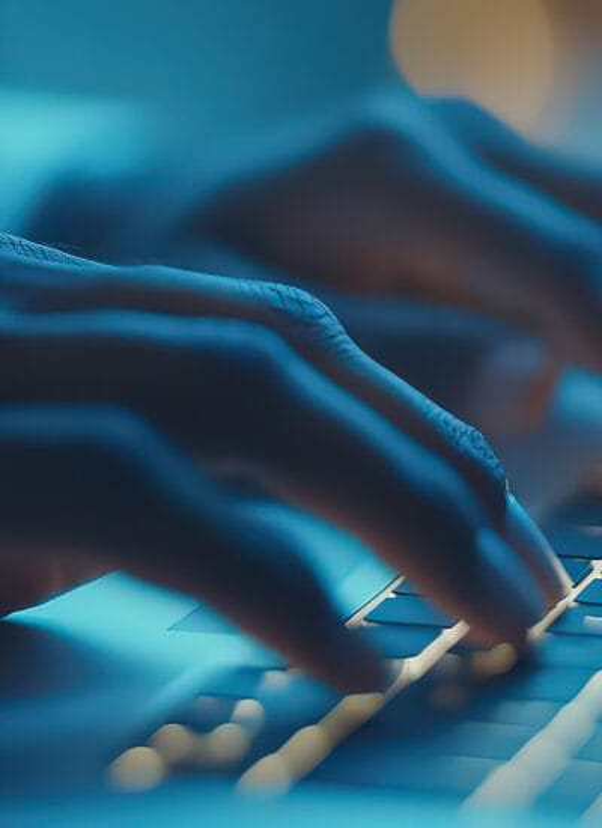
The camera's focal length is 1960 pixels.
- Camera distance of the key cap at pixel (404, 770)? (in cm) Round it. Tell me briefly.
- From the viewpoint of this photo, the key cap at pixel (404, 770) is 17 centimetres away.
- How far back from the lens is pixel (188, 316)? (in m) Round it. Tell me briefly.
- The range from the camera to pixel (188, 316) is 0.21 metres.
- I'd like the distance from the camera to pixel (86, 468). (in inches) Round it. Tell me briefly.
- From the lens, pixel (86, 468) is about 7 inches away.
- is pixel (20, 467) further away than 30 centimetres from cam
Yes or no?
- No.
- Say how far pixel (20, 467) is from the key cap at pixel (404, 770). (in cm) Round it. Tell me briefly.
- Straight-line distance, pixel (20, 467) to the key cap at pixel (404, 770): 5 centimetres.
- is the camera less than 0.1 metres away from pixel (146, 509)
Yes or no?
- No.
